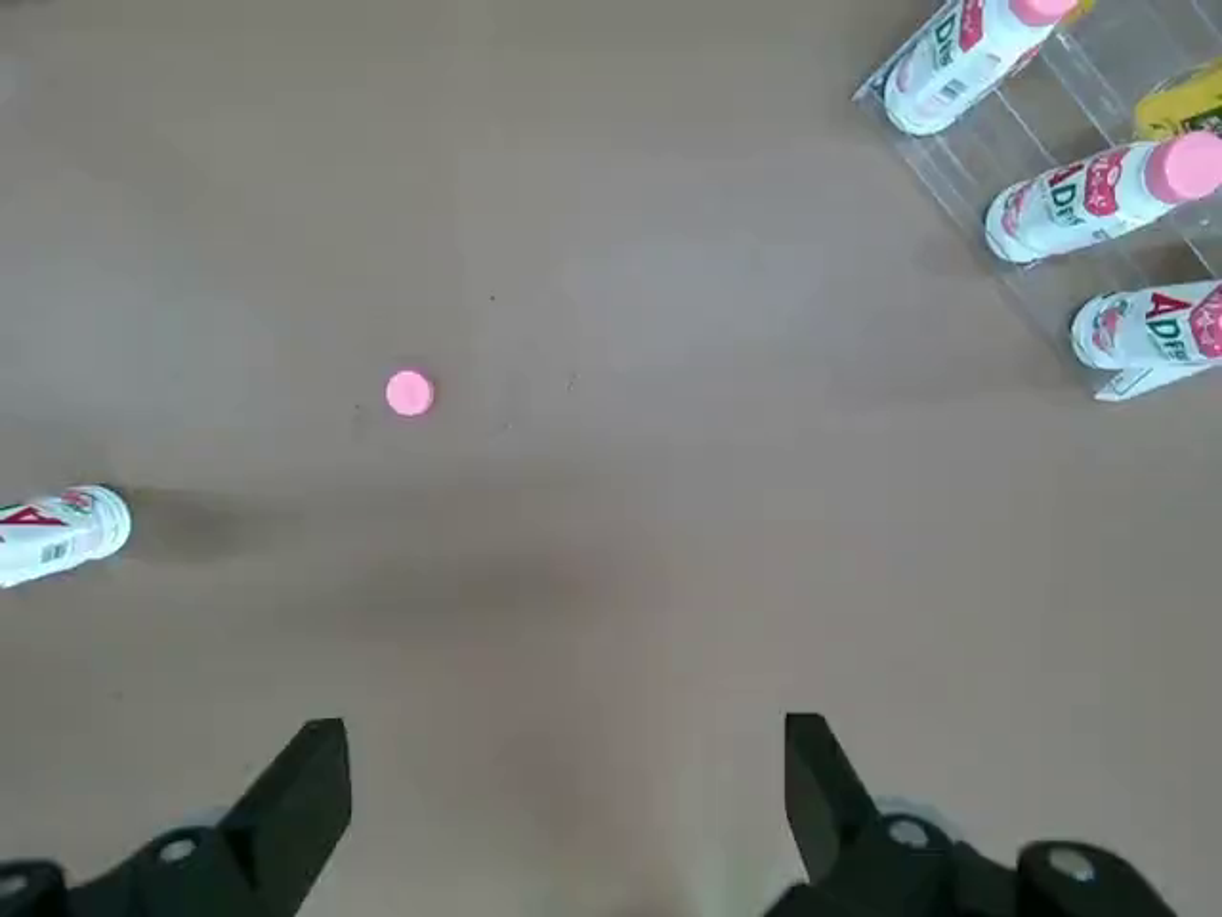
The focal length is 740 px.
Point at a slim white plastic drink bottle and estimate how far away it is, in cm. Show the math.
Pixel: (48, 533)
Opposite edges: (50, 498), (70, 568)
Apparent span = sqrt((70 - 50)^2 + (568 - 498)^2) = 73 px
True span ≈ 6.2 cm
Distance from the camera = focal length * true span / apparent span = 740 * 6.2 / 73 = 62.8 cm
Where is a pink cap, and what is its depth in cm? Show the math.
Pixel: (1186, 163)
Opposite edges: (1183, 136), (1183, 201)
Apparent span = 201 - 136 = 65 px
True span ≈ 3.7 cm
Distance from the camera = focal length * true span / apparent span = 740 * 3.7 / 65 = 42.1 cm
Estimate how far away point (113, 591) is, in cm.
68.0
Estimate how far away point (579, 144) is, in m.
0.626
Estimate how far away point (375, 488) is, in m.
0.666
